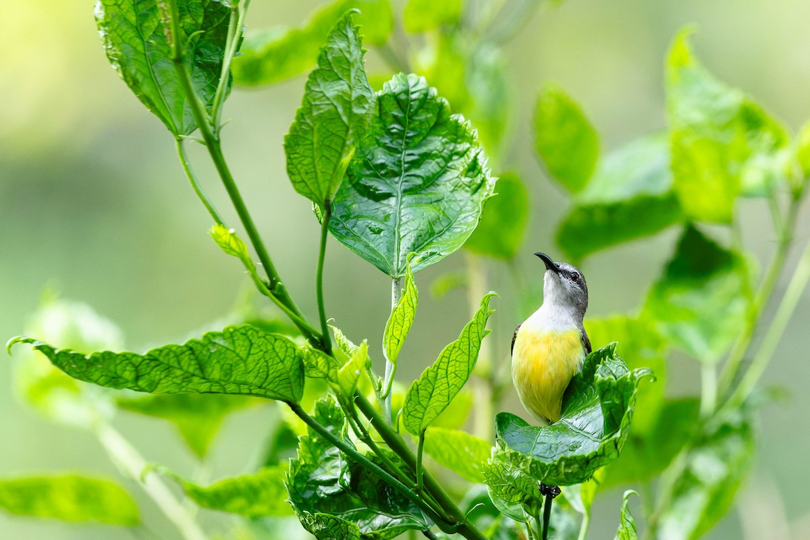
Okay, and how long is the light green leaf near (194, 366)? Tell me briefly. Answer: close to 10.4 centimetres
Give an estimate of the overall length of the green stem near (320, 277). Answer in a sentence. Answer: I'd say 5.5 centimetres.
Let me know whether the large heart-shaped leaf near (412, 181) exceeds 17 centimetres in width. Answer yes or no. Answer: no
